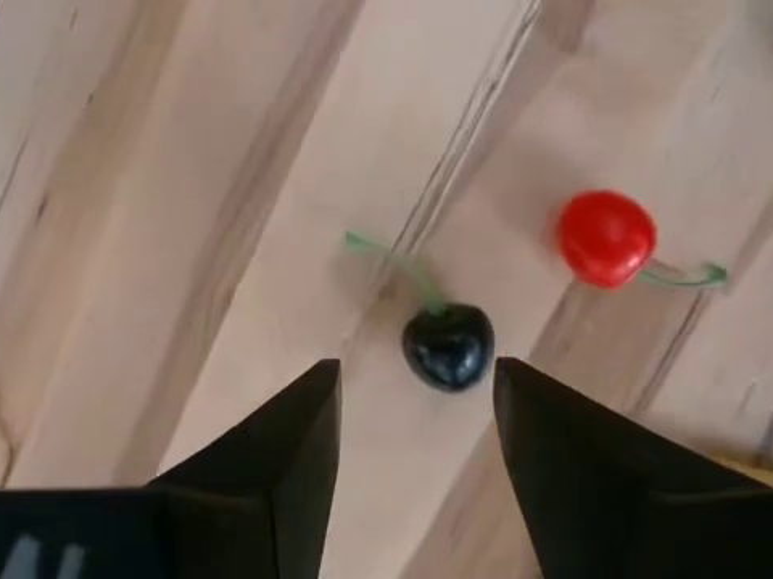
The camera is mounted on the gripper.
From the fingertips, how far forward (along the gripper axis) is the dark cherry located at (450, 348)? approx. 3.0 centimeters
